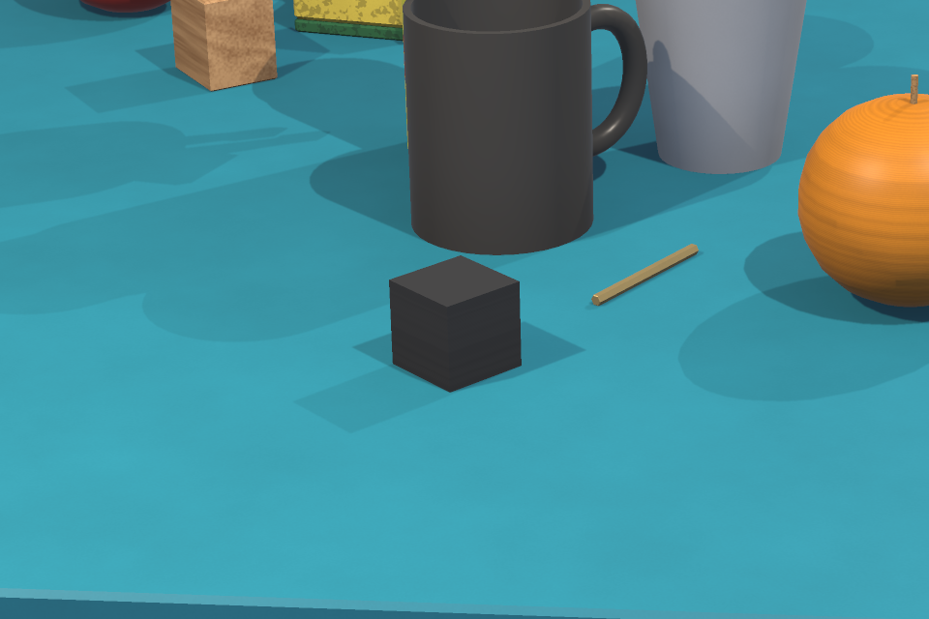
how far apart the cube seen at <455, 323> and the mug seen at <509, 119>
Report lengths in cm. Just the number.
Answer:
12
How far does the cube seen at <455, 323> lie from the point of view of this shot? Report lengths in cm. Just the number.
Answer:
92
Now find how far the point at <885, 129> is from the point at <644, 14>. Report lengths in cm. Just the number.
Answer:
17
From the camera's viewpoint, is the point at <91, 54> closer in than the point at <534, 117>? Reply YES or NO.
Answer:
NO
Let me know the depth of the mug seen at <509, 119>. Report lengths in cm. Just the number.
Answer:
101
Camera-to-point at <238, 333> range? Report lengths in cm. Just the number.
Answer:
98
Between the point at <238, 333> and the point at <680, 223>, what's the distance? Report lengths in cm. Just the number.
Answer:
19
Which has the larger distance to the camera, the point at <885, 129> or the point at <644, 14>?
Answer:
point at <644, 14>
